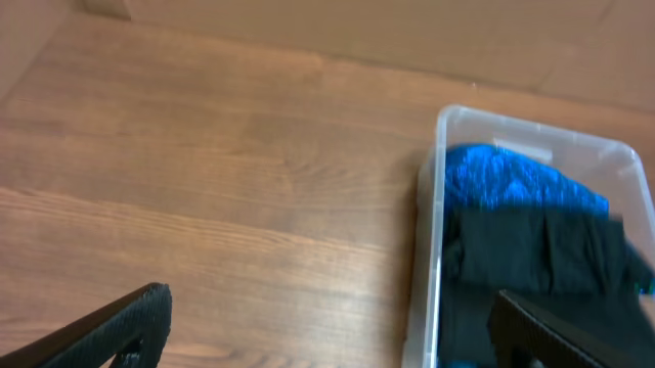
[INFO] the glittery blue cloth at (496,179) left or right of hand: right
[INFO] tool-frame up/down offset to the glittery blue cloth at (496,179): 11 centimeters down
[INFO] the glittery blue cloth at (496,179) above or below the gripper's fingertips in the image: above
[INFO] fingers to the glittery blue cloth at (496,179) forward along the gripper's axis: 31 centimeters
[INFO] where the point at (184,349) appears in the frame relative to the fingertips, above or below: below
